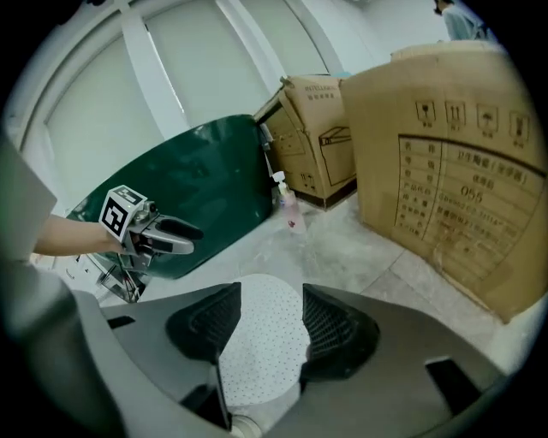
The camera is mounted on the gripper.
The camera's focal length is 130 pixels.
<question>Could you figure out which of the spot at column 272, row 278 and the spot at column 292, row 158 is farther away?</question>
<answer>The spot at column 292, row 158.</answer>
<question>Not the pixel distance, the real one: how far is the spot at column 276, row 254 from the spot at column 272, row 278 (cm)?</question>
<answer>10.1 cm.</answer>
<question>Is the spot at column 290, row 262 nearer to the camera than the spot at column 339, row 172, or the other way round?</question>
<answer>The spot at column 290, row 262.</answer>
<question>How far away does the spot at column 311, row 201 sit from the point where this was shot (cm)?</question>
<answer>61.6 cm.</answer>
